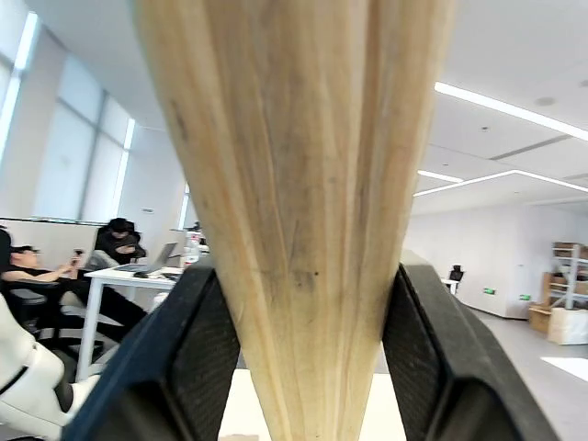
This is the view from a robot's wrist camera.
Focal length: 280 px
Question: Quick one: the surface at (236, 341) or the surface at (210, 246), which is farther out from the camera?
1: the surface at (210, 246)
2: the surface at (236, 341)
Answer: 2

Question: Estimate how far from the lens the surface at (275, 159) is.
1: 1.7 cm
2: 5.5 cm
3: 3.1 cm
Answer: 2

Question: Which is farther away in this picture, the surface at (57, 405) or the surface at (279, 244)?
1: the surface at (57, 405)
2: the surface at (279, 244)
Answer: 1

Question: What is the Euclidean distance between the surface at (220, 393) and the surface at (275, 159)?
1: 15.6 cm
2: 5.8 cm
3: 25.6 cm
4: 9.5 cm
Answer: 2

